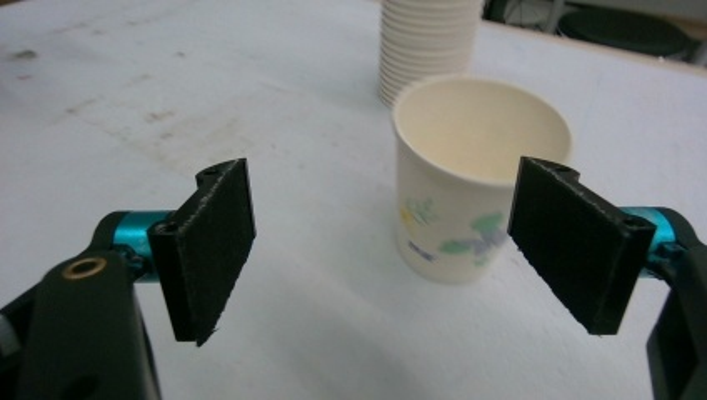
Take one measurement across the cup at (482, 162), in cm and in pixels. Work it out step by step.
True size ≈ 9.0 cm
Edge pixels: (479, 78), (487, 268)
Size in pixels = √((487 − 479)² + (268 − 78)²) = 190 px
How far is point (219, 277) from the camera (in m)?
0.086
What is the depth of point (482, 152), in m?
0.179
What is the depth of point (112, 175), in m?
0.238
